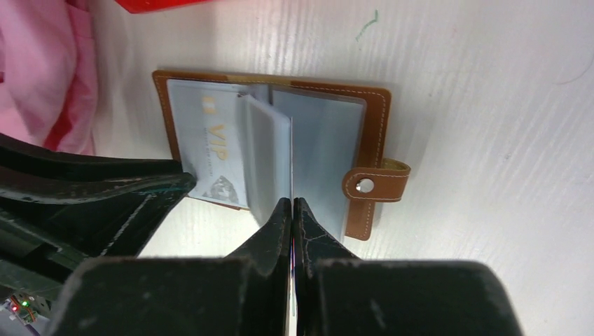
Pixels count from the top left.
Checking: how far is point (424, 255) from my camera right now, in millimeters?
213 millimeters.
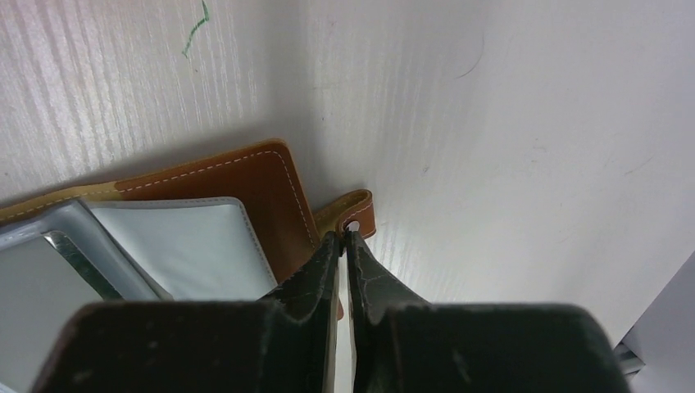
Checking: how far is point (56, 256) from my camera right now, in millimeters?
123 millimeters.
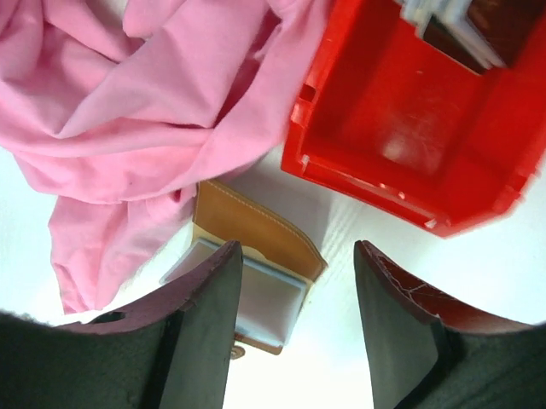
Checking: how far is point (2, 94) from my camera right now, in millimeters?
233 millimeters.
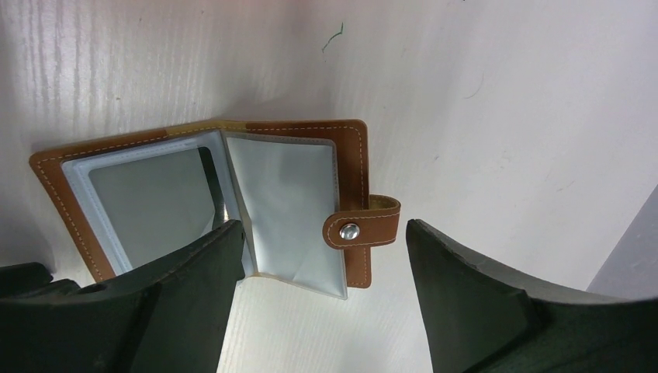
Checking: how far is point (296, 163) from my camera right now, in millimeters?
159 millimeters.
